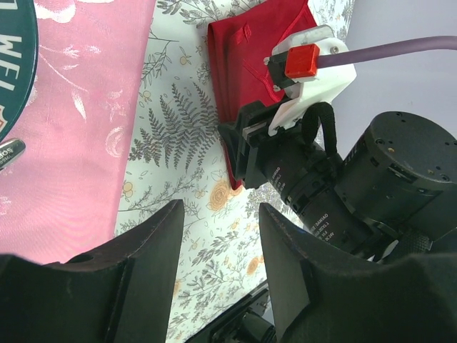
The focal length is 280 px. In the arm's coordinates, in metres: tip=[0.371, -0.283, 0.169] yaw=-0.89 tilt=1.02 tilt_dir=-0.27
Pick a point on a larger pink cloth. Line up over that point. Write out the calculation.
Larger pink cloth: at (61, 189)
Spot straight below the gripper: (85, 159)
Offset right in the picture ≈ -0.022 m
Offset up in the picture ≈ -0.021 m
Picture right, in the arm's axes = (cos(yaw), sin(yaw)) = (cos(-0.89), sin(-0.89)) = (0.629, -0.777)
Picture up, in the arm's axes = (-sin(yaw), cos(yaw)) = (0.777, 0.629)
Move = offset right × picture right + offset up × picture up = -0.022 × (0.629, -0.777) + (-0.021) × (0.777, 0.629) = (-0.030, 0.004) m
New position = tip + move = (0.371, -0.283) + (-0.030, 0.004) = (0.341, -0.279) m
Distance to move = √((-0.030)² + 0.004²) = 0.030 m
Already lined up (within 0.02 m)? 0.030 ≥ 0.02, so no
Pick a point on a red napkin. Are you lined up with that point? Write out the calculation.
Red napkin: at (241, 39)
Spot straight below the gripper: (85, 159)
Offset right in the picture ≈ 0.160 m
Offset up in the picture ≈ 0.098 m
Picture right, in the arm's axes = (cos(yaw), sin(yaw)) = (cos(-0.89), sin(-0.89)) = (0.629, -0.777)
Picture up, in the arm's axes = (-sin(yaw), cos(yaw)) = (0.777, 0.629)
Move = offset right × picture right + offset up × picture up = 0.160 × (0.629, -0.777) + 0.098 × (0.777, 0.629) = (0.177, -0.063) m
New position = tip + move = (0.371, -0.283) + (0.177, -0.063) = (0.548, -0.346) m
Distance to move = √(0.177² + (-0.063)²) = 0.188 m
Lined up (within 0.02 m)? 0.188 ≥ 0.02, so no
